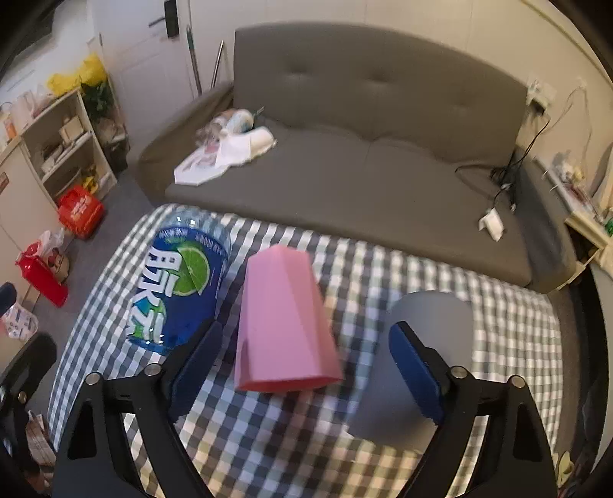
Prompt: Which object has the greater depth, the point at (426,108) or the point at (384,135)? Format: JSON
Response: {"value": "point at (384,135)"}

Prompt: which one is more distant the point at (320,243) or the point at (169,380)
Format: JSON
Response: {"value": "point at (320,243)"}

Prompt: Need depth of the point at (417,75) from the camera. Give it in centimetres. Format: JSON
Response: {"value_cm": 55.6}

Prompt: Which lies at the greater depth: the point at (371,99) or the point at (345,374)? Format: JSON
Response: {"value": "point at (371,99)"}

